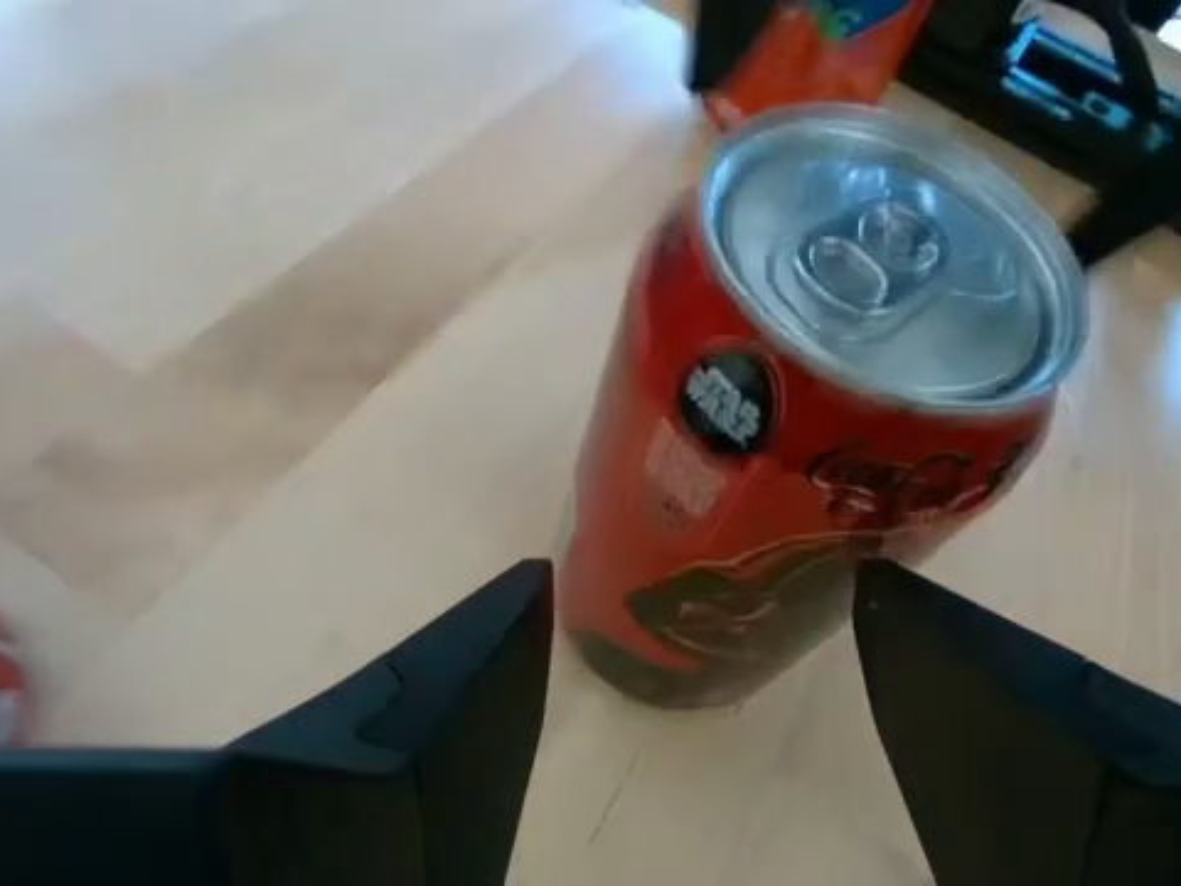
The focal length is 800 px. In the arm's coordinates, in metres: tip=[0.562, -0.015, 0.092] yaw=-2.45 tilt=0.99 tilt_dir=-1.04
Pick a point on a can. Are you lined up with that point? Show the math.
Can: pixel (854, 321)
Where the gripper would land if lowered straight down: (581, 758)
Offset right in the image ≈ 0.009 m
Offset up in the image ≈ 0.020 m
Image right, in the arm's axes = (cos(yaw), sin(yaw)) = (cos(-2.45), sin(-2.45)) = (-0.770, -0.638)
Image up, in the arm's axes = (-sin(yaw), cos(yaw)) = (0.638, -0.770)
Move = offset right · image right + offset up · image up = 0.009 · (-0.770, -0.638) + 0.020 · (0.638, -0.770) = (0.006, -0.021) m
New position = tip + move = (0.562, -0.015) + (0.006, -0.021) = (0.568, -0.036) m
Distance to move = √(0.006² + (-0.021)²) = 0.022 m
Lined up (within 0.02 m)? 0.022 ≥ 0.02, so no
